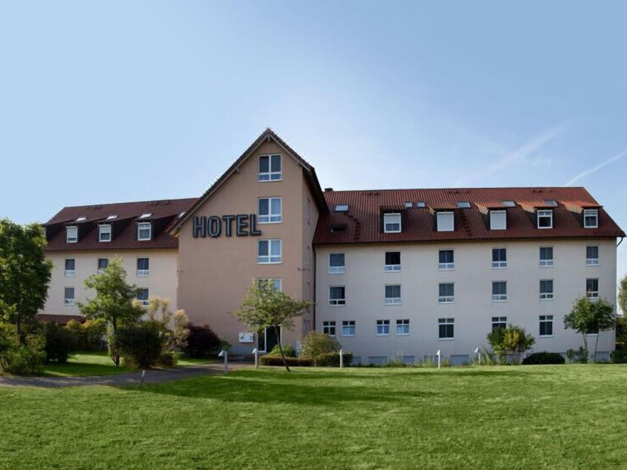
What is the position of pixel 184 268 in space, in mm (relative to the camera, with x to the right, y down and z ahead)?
(-8520, 2241, 39970)

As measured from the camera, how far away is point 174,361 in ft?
90.4

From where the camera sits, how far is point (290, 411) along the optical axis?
1306 centimetres

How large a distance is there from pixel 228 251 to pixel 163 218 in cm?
1125

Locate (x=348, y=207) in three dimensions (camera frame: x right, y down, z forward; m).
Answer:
(2.71, -2.11, 46.51)

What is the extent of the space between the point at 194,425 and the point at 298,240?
27136mm

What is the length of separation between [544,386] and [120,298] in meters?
18.6

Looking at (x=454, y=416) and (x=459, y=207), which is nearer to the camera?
(x=454, y=416)

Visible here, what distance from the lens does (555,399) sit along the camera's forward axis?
1425cm

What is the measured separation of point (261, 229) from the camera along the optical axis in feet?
128

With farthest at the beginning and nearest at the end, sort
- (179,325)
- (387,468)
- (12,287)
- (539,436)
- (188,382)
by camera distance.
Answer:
(179,325) → (12,287) → (188,382) → (539,436) → (387,468)

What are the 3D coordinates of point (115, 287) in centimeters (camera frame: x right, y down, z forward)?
(-894, 237, 2728)

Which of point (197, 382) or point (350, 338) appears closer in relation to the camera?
point (197, 382)

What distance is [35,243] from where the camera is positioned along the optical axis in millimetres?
25458

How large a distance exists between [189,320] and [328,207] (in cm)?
1469

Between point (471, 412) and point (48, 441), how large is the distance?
8097 mm

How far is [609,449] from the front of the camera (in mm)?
9243

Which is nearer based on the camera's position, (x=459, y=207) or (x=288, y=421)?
(x=288, y=421)

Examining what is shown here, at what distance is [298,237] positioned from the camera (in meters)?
38.4

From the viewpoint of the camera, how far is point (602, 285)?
136ft

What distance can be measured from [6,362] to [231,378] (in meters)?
7.64

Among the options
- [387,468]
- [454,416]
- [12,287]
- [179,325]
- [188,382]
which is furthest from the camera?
[179,325]

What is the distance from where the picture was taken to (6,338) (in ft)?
68.5
